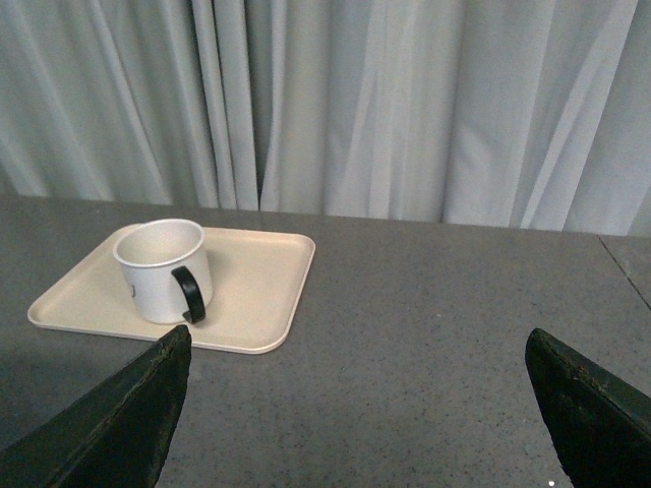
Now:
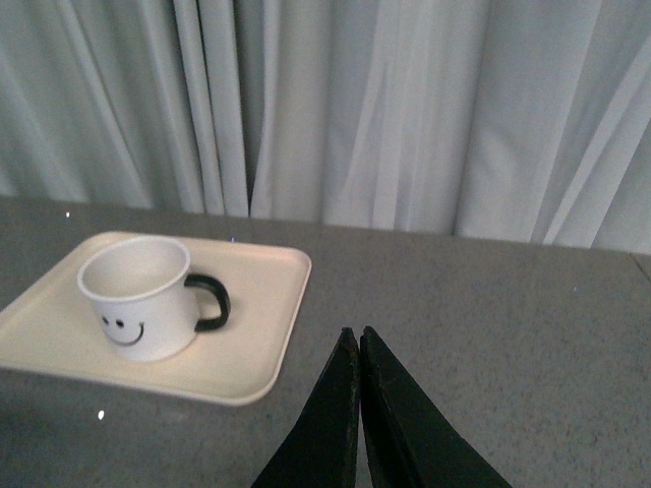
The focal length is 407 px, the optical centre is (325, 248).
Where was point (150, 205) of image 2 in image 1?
[169, 202]
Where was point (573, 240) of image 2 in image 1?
[546, 224]
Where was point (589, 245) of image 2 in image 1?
[560, 228]
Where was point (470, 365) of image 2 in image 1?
[451, 323]
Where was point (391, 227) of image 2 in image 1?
[385, 216]
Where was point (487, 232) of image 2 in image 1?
[470, 218]
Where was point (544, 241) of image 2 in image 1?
[521, 225]
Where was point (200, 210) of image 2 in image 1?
[215, 206]
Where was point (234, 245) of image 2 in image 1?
[246, 232]
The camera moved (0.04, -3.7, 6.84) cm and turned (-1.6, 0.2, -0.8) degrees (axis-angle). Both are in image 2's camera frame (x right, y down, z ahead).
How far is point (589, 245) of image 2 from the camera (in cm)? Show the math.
In image 1: (560, 228)
Lens distortion: small
With the camera's turn undone = (560, 228) rotated by (1.6, -0.2, 0.8) degrees = (559, 220)
Parallax in x = 559 − 589 = -30 px
Pixels from centre = 559 − 325 = 234 px
Depth = (focal length × move right − pixels from centre × move ahead) / parallax = (407 × 0.04 − 234 × 6.84) / (-30) = (16.28 − 1600.56) / (-30) = -1584.28 / (-30) = 52.8 cm
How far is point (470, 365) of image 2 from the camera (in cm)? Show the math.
In image 1: (451, 323)
Lens distortion: small
With the camera's turn undone = (451, 323) rotated by (1.6, -0.2, 0.8) degrees = (448, 313)
Parallax in y = 313 − 365 = -52 px
Pixels from centre = 313 − 248 = 65 px
Depth = (focal length × move down − pixels from centre × move ahead) / parallax = (407 × (-3.7) − 65 × 6.84) / (-52) = (-1505.9 − 444.6) / (-52) = -1950.5 / (-52) = 37.5 cm
